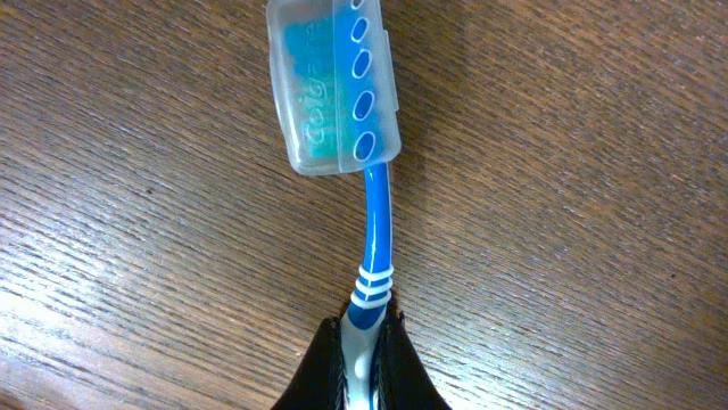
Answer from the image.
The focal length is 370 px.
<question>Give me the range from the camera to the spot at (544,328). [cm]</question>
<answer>10.0 cm</answer>
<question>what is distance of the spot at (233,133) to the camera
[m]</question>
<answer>0.091 m</answer>
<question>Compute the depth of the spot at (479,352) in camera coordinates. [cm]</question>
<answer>10.1 cm</answer>
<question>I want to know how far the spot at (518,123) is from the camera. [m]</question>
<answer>0.089 m</answer>
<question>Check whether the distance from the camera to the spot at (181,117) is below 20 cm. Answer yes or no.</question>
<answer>yes</answer>
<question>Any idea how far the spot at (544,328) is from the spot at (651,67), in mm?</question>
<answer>70 mm</answer>
